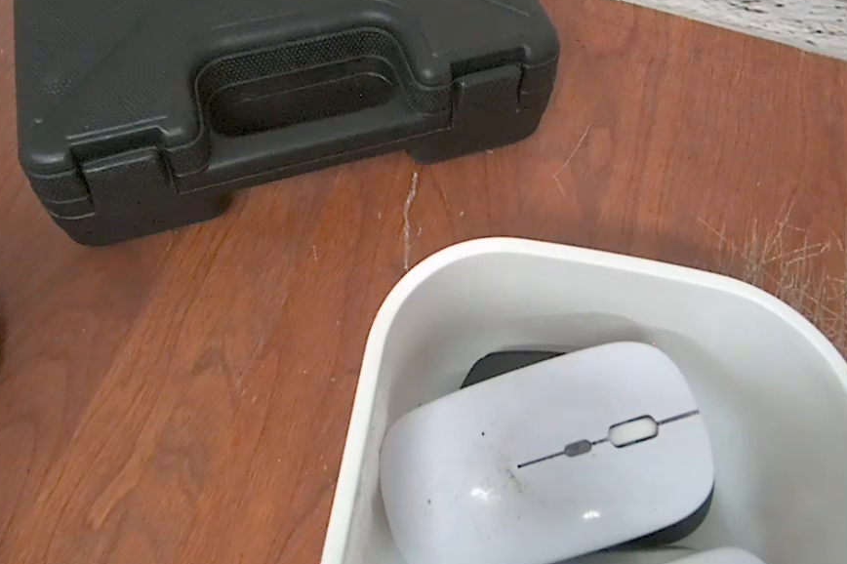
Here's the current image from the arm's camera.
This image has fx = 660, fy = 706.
how long the mouse at column 558, row 460 is, in meters? Format: JSON
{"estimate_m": 0.108}
Estimate how far from the lens the mouse at column 558, row 460 is. Measure in meters. Format: JSON
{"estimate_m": 0.211}
